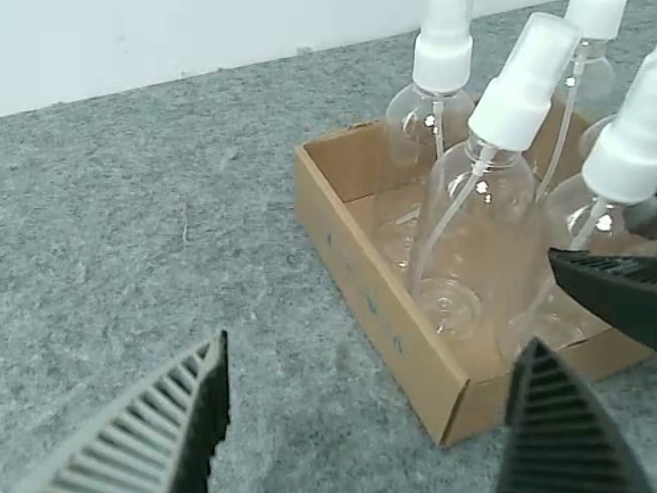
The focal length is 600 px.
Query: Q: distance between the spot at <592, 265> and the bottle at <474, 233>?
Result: 64 millimeters
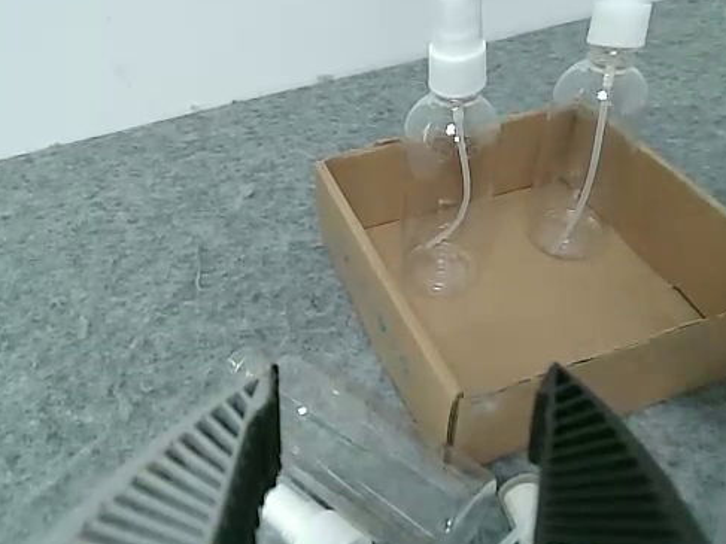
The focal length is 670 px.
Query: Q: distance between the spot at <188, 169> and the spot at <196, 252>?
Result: 70 millimeters
